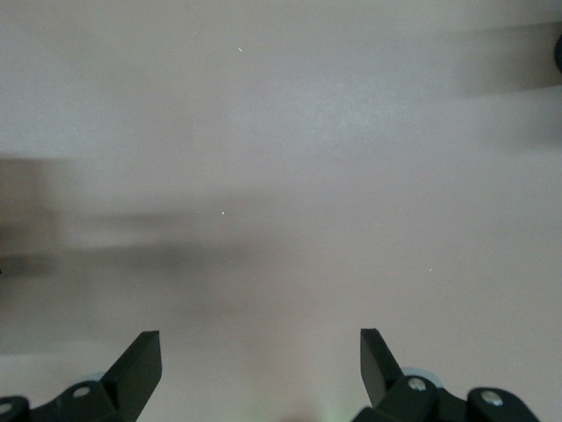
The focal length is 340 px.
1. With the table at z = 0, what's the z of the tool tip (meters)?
About 0.442m
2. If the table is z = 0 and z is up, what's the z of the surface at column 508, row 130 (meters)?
About 0.000m
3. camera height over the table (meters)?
About 0.591m
